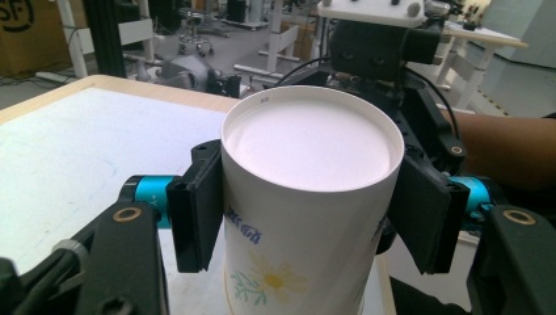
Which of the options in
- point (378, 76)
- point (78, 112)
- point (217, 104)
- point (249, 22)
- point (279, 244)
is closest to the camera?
point (279, 244)

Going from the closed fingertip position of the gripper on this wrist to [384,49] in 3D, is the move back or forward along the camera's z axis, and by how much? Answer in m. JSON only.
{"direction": "forward", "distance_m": 0.039}

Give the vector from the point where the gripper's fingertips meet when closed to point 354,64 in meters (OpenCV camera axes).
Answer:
(0.036, -0.063, 0.056)

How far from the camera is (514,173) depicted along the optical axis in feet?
0.941

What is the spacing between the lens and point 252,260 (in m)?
0.089

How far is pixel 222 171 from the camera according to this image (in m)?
0.090

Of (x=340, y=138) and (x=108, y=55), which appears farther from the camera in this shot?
(x=108, y=55)

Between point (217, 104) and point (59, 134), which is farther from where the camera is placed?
point (217, 104)

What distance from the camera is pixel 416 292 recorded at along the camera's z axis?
1.267ft

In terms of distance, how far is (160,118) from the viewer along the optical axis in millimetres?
462

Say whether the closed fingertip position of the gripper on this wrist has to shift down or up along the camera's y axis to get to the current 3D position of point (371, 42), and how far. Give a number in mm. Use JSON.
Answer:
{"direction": "up", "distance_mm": 70}

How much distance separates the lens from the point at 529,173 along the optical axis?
28.4cm

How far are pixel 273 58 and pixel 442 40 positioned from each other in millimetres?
2588

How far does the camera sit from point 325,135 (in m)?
0.092

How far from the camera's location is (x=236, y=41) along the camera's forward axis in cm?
379.6

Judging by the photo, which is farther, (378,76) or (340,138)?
(378,76)

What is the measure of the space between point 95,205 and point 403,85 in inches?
11.95

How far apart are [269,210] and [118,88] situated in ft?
1.983

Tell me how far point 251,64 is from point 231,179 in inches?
119.44

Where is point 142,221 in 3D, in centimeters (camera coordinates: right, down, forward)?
(-3.1, 1.4, 6.4)

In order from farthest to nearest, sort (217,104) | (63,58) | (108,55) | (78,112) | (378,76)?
(63,58) > (108,55) > (217,104) > (78,112) > (378,76)

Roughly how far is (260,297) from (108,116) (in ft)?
1.487

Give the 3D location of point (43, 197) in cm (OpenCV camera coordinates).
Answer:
(-24.0, 4.1, 28.9)

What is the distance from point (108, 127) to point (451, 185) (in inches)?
17.94

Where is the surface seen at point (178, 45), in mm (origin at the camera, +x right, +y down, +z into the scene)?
(-1084, -1225, 3101)

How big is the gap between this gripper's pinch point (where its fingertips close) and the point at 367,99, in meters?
0.091

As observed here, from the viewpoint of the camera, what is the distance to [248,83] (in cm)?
234.4
